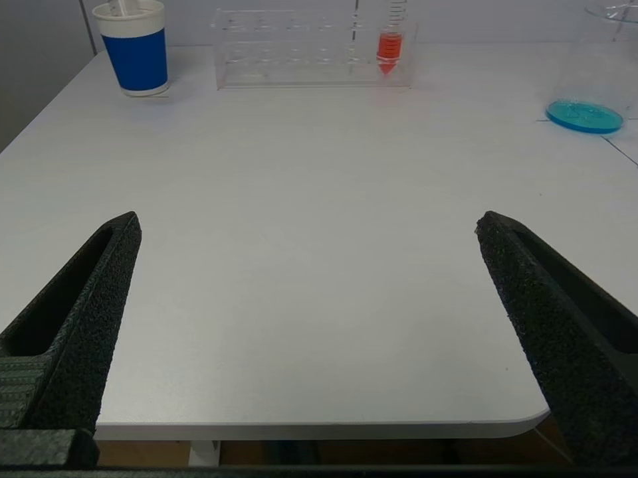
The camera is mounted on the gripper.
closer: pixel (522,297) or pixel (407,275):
pixel (522,297)
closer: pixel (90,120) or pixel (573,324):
pixel (573,324)
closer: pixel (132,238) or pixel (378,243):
pixel (132,238)
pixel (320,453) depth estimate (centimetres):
22.4
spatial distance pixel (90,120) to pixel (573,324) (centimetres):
49.7
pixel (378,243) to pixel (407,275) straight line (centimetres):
3.6
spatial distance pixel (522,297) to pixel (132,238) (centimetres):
9.9
